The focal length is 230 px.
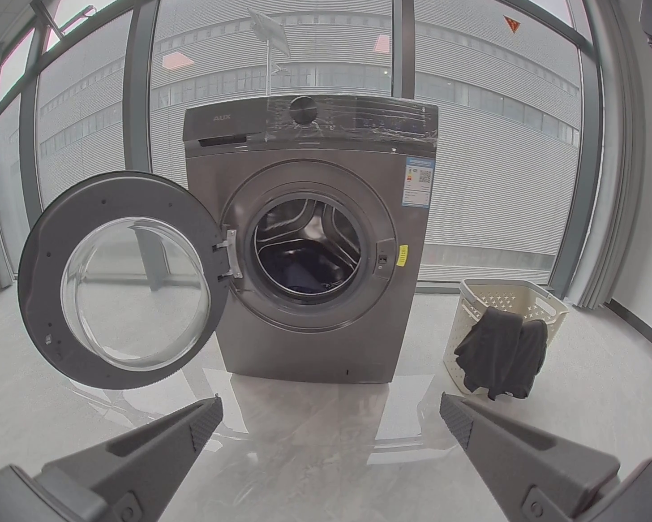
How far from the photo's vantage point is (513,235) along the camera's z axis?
1327 mm

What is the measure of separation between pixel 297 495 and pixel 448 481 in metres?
0.391

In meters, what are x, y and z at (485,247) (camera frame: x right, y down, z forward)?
(1.051, -0.109, 1.362)

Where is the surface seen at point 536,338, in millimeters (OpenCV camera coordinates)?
(636, 220, 526)

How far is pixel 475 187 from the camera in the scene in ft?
4.013

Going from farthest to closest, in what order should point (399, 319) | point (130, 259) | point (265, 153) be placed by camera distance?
point (399, 319) → point (265, 153) → point (130, 259)

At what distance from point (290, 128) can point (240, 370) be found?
748 millimetres

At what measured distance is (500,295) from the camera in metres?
0.781

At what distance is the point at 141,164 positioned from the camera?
1.122 meters

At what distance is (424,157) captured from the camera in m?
0.476

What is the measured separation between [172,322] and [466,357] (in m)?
0.770

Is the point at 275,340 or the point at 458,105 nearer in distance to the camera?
the point at 275,340

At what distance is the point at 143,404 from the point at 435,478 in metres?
0.927

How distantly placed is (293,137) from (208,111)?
0.704 ft

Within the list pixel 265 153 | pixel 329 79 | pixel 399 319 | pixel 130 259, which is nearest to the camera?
pixel 130 259

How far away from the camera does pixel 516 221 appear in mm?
1289

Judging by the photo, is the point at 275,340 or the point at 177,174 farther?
the point at 177,174

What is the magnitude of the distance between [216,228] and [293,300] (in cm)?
28.6

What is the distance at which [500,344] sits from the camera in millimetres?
521

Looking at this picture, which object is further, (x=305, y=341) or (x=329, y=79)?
(x=329, y=79)

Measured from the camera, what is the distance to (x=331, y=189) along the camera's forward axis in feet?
1.715

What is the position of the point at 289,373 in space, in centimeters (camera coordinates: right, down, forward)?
(-12.1, 37.3, 71.9)

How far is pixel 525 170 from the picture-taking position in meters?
1.163
